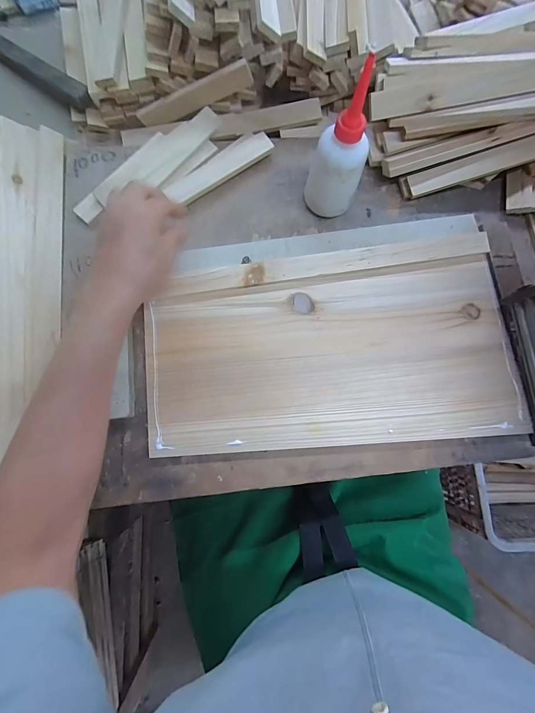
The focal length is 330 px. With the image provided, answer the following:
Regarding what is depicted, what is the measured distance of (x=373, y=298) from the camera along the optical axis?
0.394 meters

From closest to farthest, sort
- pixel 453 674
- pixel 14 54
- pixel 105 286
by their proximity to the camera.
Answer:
pixel 453 674
pixel 105 286
pixel 14 54

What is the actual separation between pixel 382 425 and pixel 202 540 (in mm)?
278

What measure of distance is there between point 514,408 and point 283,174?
15.99 inches

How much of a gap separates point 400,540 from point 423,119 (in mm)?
513

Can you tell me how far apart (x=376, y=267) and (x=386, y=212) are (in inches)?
3.71

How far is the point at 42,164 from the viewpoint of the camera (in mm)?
420

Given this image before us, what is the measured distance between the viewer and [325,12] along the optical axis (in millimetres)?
398

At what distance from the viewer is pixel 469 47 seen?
1.232ft

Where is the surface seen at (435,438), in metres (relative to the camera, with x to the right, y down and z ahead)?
(0.189, 0.092, 0.367)

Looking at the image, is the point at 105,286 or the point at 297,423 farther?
the point at 297,423

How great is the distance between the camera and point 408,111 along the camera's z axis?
1.261ft

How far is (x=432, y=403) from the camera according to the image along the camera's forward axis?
0.376 metres

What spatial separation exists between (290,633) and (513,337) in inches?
15.21

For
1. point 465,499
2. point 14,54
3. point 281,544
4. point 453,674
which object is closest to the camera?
point 453,674

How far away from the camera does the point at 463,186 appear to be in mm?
437

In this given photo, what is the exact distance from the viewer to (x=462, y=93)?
0.371 metres

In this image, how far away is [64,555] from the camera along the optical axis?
242mm

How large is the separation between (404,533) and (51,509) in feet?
1.261

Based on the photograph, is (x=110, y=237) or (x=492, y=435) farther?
(x=492, y=435)

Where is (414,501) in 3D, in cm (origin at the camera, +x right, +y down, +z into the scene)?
(19.4, 19.0, 43.1)

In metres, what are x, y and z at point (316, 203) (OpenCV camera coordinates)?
(0.062, -0.194, 0.405)
